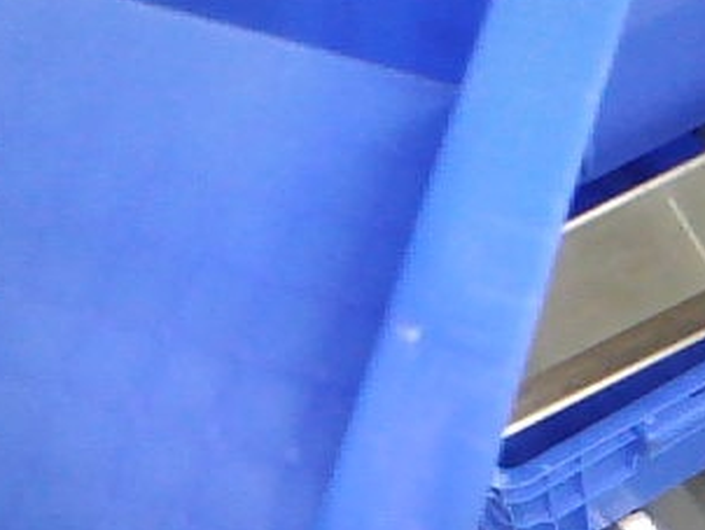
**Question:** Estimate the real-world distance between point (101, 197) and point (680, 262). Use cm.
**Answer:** approximately 21.0 cm

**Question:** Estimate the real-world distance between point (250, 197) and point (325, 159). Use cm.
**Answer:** approximately 2.2 cm

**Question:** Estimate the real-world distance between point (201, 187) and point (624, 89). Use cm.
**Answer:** approximately 15.6 cm

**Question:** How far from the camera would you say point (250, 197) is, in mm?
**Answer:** approximately 300 mm

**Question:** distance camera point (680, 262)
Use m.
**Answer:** approximately 0.408 m

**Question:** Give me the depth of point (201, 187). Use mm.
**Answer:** approximately 302 mm

